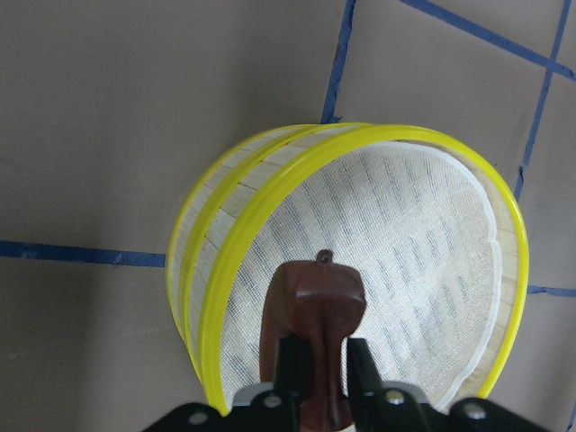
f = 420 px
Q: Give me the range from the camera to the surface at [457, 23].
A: 36.8 centimeters
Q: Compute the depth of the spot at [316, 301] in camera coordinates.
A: 14.7 centimeters
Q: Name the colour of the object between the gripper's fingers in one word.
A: Brown
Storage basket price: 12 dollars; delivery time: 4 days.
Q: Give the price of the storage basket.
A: 12 dollars
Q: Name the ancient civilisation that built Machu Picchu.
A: The Inca
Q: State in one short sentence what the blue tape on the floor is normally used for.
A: Tape like this is normally used for marking lines or masking off areas.
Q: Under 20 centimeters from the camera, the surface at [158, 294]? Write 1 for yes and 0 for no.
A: 0
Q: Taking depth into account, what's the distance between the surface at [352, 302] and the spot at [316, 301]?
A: 1.3 centimeters
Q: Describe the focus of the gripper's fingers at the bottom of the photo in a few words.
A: Dark and rather blurry.
